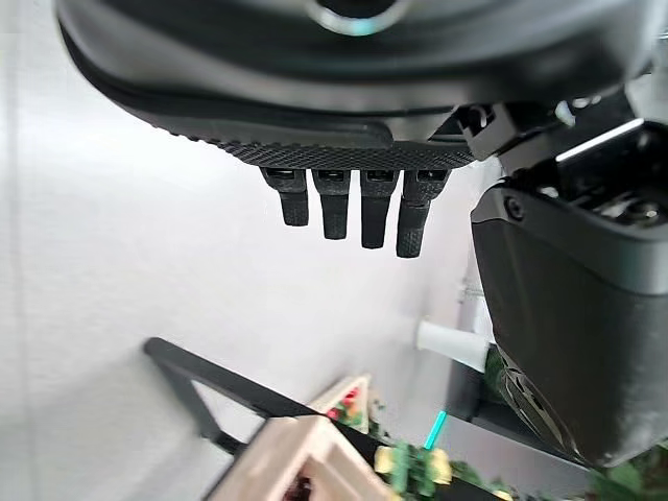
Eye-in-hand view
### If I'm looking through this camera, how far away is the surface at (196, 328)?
Roughly 65.5 centimetres.

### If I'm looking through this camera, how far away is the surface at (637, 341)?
Roughly 6.0 centimetres.

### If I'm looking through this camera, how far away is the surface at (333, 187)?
Roughly 14.3 centimetres.

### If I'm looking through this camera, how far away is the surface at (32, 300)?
Roughly 42.7 centimetres.

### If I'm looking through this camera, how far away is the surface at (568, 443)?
Roughly 8.7 centimetres.

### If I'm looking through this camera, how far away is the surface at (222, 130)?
Roughly 6.0 centimetres.

